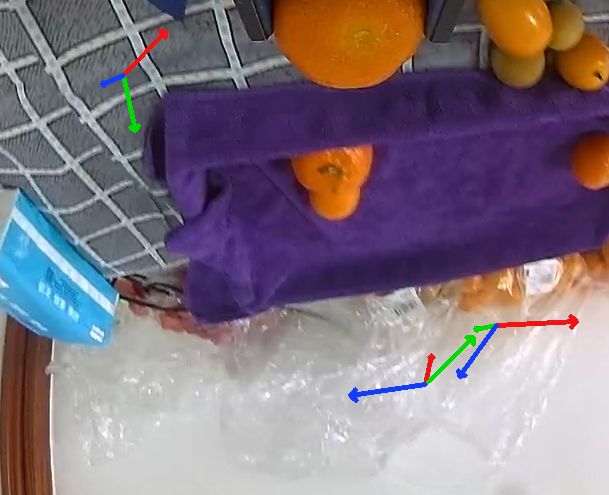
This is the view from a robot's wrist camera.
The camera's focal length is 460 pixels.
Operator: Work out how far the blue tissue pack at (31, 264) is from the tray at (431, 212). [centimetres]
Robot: 29.6
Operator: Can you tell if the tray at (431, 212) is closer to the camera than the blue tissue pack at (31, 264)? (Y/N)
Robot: N
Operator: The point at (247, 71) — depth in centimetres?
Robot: 20.6
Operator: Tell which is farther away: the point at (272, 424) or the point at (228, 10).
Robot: point at (272, 424)
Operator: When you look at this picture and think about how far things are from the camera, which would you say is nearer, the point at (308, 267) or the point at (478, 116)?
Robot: point at (478, 116)
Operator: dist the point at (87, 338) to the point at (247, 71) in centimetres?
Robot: 27.1
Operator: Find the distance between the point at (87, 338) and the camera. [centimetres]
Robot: 35.4
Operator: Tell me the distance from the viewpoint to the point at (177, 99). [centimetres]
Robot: 21.2
